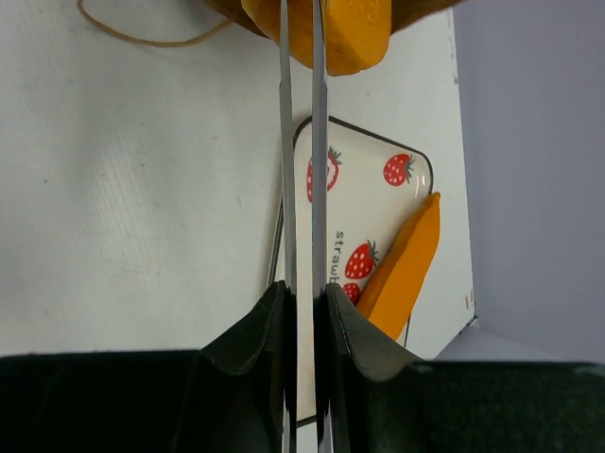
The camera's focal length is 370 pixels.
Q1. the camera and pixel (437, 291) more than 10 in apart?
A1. yes

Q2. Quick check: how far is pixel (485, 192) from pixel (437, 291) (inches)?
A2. 7.6 in

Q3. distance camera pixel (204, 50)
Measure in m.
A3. 0.315 m

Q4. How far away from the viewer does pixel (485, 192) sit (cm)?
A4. 64.9 cm

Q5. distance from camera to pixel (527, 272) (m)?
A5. 0.648 m

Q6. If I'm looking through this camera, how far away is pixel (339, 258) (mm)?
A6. 454 mm

